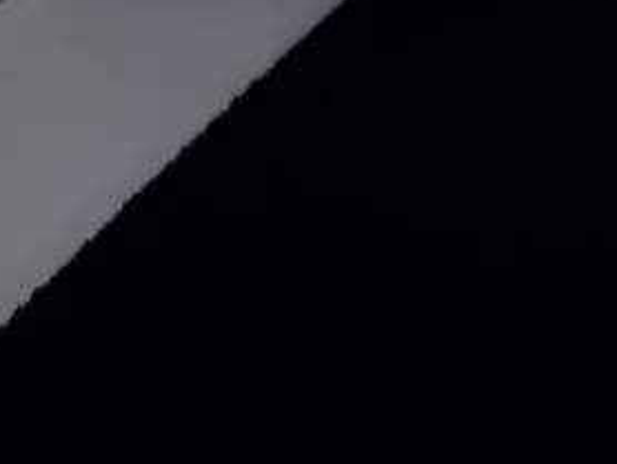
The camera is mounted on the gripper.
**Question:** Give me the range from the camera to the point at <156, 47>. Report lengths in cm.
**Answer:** Looks like 72.5 centimeters.

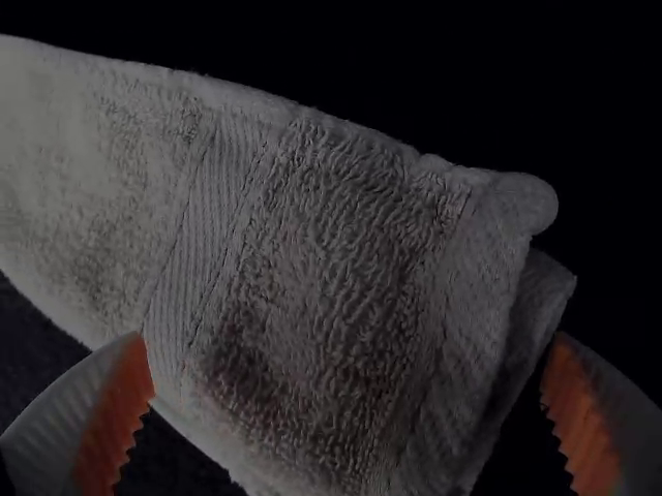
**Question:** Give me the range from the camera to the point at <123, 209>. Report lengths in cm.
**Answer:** Looks like 15.1 centimeters.

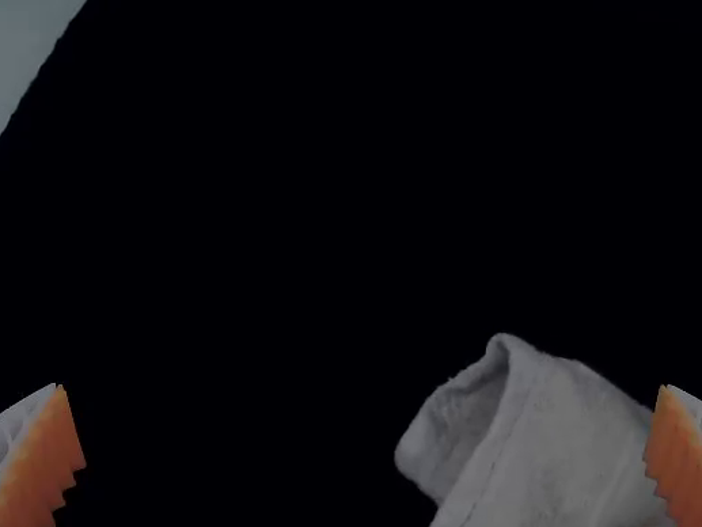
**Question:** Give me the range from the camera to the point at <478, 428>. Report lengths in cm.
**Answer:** Looks like 29.1 centimeters.

